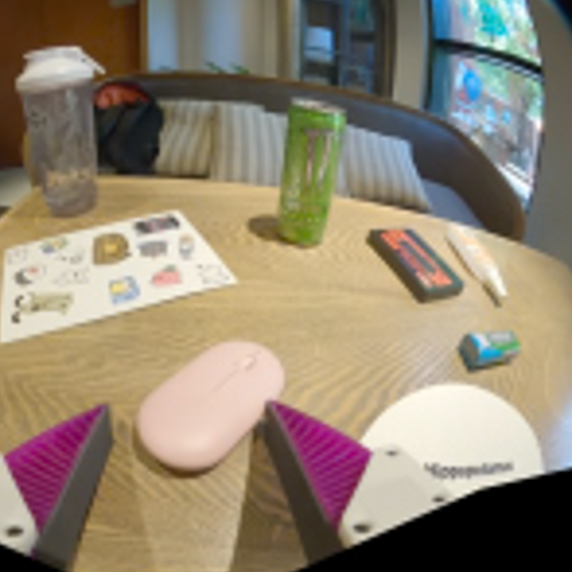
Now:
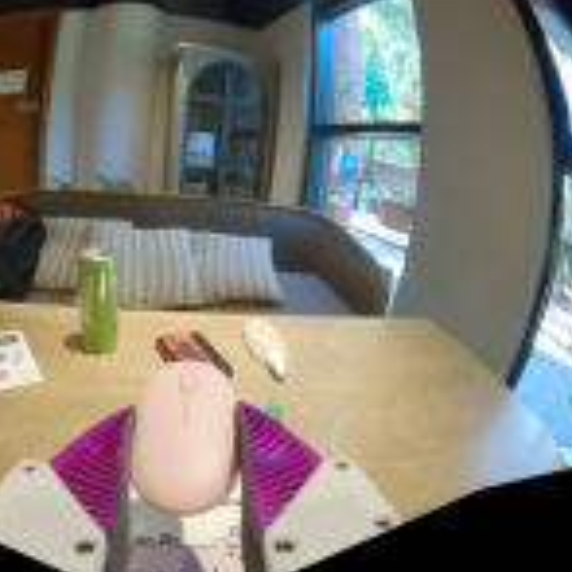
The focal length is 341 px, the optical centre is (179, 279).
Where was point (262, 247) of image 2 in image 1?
[403, 149]
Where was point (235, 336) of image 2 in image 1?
[442, 242]
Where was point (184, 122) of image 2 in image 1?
[300, 16]
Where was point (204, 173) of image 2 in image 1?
[324, 68]
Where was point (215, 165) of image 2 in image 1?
[336, 61]
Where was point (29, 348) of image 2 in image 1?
[200, 234]
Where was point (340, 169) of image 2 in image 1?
[464, 86]
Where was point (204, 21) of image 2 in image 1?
out of view
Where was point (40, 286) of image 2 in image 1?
[163, 171]
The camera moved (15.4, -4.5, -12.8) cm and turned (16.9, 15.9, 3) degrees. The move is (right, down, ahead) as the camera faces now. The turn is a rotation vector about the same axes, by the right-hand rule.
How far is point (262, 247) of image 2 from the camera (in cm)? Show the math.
In image 1: (403, 149)
Lens distortion: too large to triangulate
Depth ≈ 144.7 cm
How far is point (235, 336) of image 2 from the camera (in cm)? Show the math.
In image 1: (442, 242)
Lens distortion: too large to triangulate
Depth ≈ 58.0 cm
